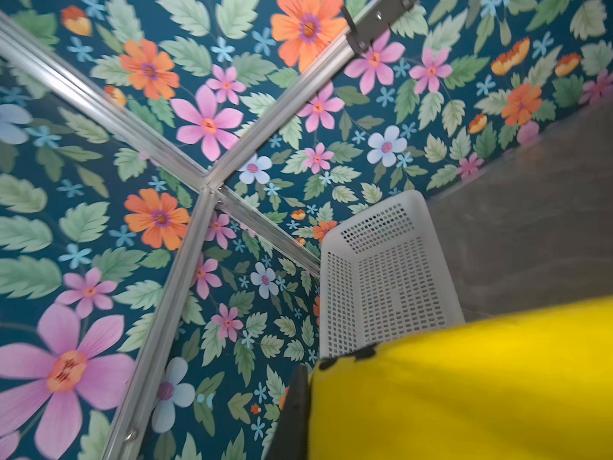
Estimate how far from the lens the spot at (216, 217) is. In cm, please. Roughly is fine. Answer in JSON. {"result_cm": 60}
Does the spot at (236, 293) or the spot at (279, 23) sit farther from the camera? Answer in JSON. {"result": "spot at (236, 293)"}
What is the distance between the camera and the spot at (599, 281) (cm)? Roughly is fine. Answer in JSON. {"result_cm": 36}
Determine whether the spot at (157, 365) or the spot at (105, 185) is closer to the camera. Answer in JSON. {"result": "spot at (157, 365)"}
